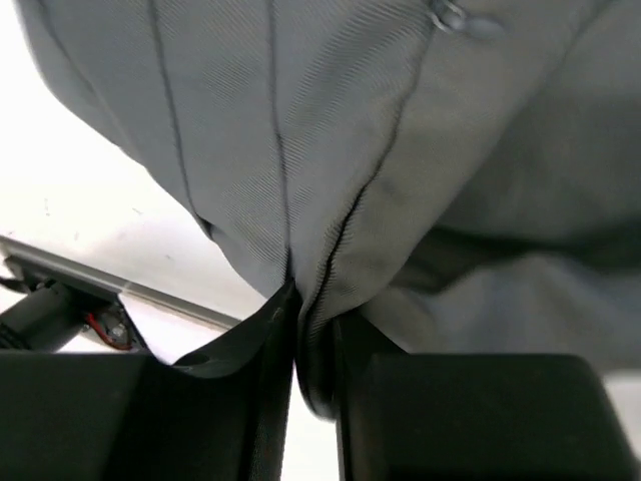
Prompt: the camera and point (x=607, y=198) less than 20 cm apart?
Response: Yes.

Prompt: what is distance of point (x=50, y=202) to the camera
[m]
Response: About 0.336 m.

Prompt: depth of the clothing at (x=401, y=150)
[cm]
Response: About 11.9 cm.

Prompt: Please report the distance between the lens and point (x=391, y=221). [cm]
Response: About 12.1 cm.

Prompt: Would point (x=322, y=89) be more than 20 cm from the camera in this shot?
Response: No.

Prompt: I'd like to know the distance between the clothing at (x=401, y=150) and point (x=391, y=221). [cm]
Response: About 2.2 cm.

